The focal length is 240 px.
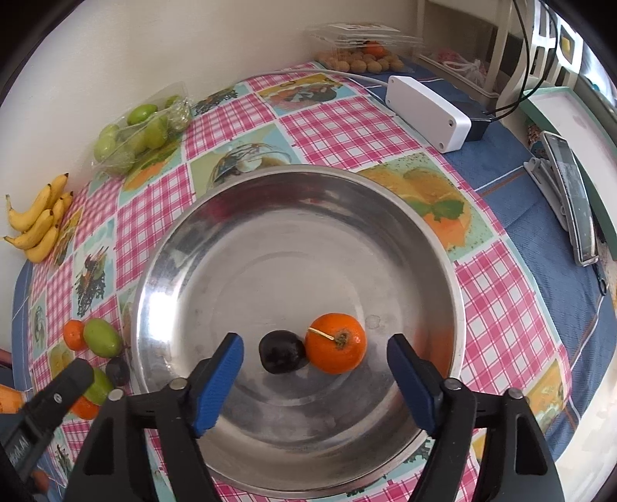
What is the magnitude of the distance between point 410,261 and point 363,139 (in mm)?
151

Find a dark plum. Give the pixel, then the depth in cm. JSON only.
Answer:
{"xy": [280, 351], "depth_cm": 13.6}

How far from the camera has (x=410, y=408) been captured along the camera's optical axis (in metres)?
0.075

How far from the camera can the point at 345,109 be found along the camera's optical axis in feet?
0.798

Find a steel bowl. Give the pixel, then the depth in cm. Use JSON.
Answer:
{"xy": [289, 239], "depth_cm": 18.5}

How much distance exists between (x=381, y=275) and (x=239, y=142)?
21.7 cm

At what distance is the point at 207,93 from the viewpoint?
0.309 m

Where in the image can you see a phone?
(571, 201)

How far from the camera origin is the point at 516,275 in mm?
151

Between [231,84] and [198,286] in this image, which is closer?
[198,286]

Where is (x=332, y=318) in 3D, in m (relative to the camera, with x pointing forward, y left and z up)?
(0.136, -0.011, -0.027)

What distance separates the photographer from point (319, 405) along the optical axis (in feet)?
0.468

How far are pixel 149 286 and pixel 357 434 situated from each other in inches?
7.41

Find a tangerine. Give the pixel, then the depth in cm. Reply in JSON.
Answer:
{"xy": [336, 344], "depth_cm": 12.5}

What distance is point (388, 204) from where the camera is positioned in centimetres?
15.5

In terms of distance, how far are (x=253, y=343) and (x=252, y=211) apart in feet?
0.346

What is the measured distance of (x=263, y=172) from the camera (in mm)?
174

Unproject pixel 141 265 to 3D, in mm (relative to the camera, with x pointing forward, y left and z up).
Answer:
(198, 177, 6)

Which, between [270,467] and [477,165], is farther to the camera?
[477,165]

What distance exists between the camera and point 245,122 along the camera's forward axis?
252mm

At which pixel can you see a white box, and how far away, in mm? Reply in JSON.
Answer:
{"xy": [428, 112], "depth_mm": 190}

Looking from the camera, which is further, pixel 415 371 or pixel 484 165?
pixel 484 165
